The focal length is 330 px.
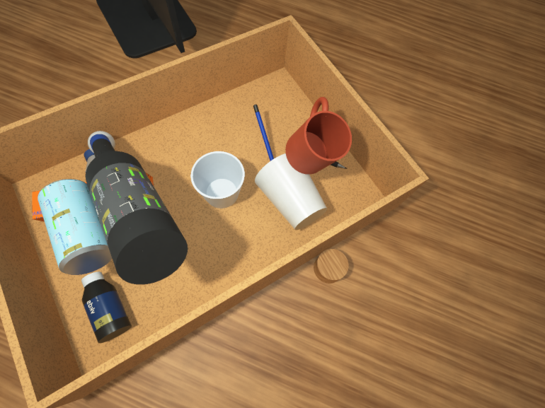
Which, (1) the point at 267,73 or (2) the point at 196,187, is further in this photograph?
(1) the point at 267,73

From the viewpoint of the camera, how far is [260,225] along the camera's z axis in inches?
23.19

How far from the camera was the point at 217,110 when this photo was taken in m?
0.678

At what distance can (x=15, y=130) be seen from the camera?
0.509 metres

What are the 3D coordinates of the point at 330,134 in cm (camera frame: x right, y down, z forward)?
(9.2, -11.1, 52.7)

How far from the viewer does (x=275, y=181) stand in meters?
0.536

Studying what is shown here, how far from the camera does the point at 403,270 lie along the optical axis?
0.576 m

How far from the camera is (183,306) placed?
1.741 ft

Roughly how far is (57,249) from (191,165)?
27.8cm

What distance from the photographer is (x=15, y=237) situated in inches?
20.16

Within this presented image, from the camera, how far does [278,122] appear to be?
675 mm

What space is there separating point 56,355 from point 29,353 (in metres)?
0.057

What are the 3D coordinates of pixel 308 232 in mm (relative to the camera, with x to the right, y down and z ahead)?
(64, 50, 589)

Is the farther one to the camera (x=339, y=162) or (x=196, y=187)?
(x=339, y=162)

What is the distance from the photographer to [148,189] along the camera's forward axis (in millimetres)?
403

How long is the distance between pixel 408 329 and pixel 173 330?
0.372m

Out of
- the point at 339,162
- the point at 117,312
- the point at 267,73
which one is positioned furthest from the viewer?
the point at 267,73

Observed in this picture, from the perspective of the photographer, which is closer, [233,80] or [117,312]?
[117,312]

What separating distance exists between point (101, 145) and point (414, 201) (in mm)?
555

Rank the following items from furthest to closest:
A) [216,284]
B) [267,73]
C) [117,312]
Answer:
1. [267,73]
2. [216,284]
3. [117,312]

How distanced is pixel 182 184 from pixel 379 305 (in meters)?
0.408

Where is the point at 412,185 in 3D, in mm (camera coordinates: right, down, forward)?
(215, -28, 504)

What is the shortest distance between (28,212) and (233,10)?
0.624 m
